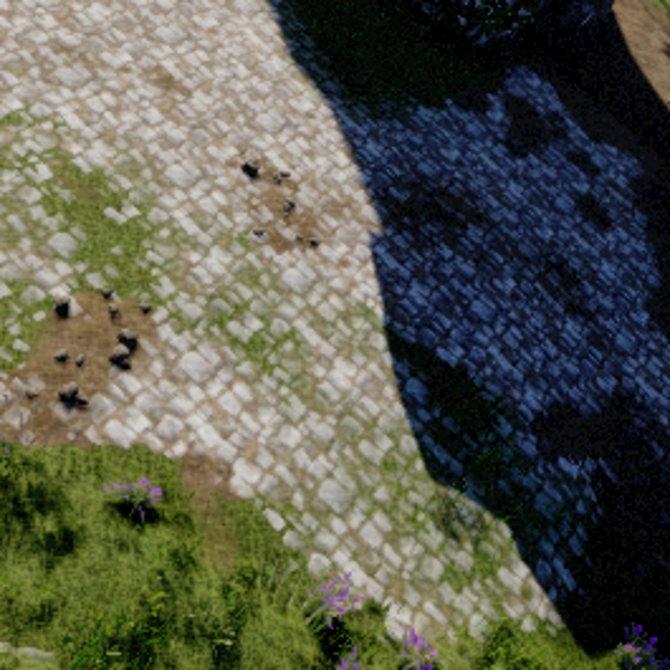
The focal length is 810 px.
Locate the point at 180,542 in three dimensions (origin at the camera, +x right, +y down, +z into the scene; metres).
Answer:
(-1.99, 2.63, 10.14)

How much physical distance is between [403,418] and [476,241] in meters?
5.30

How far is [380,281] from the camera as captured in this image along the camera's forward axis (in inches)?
584

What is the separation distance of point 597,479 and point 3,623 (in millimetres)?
10410

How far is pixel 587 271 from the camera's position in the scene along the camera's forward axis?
1873 cm

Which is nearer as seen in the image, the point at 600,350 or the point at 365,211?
the point at 365,211

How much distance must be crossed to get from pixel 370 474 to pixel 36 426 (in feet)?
16.3

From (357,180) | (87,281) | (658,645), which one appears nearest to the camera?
(87,281)

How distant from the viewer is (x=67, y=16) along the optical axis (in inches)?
591

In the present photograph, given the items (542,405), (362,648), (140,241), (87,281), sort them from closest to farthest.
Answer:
1. (362,648)
2. (87,281)
3. (140,241)
4. (542,405)

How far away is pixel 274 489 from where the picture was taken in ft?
37.4

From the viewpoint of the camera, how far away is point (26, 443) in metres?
10.0

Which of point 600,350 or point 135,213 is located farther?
point 600,350

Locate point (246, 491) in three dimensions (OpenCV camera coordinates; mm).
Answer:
(-1271, 2171, 11165)

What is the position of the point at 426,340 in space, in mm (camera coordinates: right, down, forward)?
(1536, 85, 14524)

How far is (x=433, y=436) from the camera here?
13342mm

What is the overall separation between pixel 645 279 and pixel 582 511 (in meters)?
7.63

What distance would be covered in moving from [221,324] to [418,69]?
10.6 m

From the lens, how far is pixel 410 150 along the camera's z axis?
59.5 feet

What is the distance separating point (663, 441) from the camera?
16.5 meters

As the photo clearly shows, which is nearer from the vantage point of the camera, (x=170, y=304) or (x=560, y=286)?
(x=170, y=304)

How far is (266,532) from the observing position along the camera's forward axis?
35.9 ft

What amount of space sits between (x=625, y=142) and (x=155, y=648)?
1964cm
